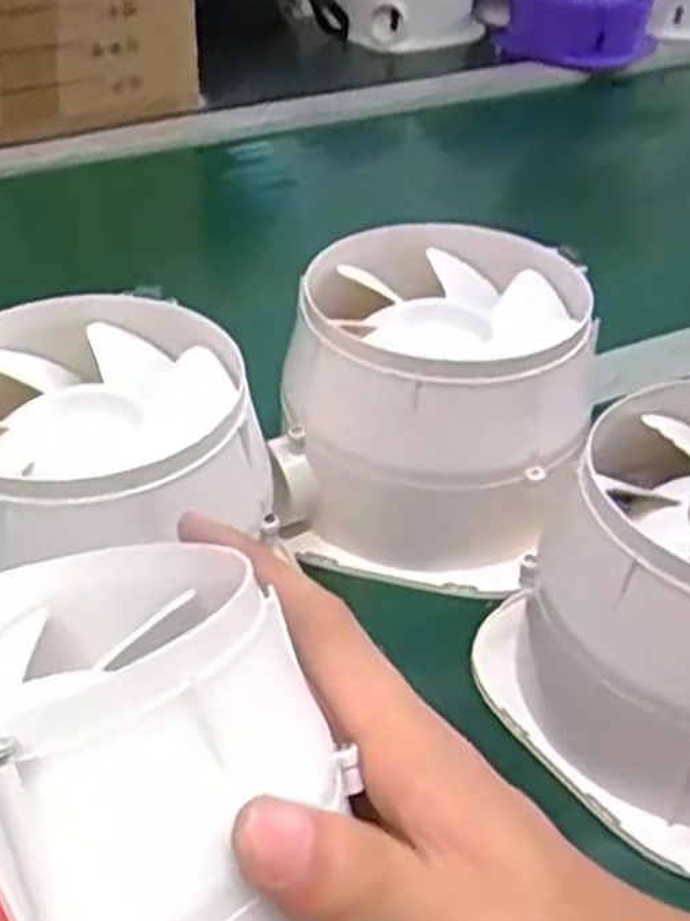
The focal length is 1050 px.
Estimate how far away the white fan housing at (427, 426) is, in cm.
44.1
